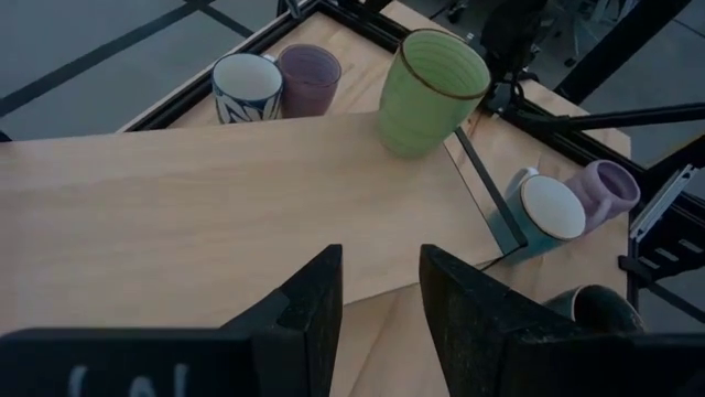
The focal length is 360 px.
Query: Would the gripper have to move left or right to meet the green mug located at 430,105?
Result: Right
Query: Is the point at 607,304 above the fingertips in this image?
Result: No
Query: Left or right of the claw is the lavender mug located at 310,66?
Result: Left
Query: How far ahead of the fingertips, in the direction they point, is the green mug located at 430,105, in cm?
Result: Roughly 21.5 cm
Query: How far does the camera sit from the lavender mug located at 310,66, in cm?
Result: Roughly 49.8 cm
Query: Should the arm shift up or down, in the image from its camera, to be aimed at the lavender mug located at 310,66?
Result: Up
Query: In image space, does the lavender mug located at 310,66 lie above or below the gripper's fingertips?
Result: Above
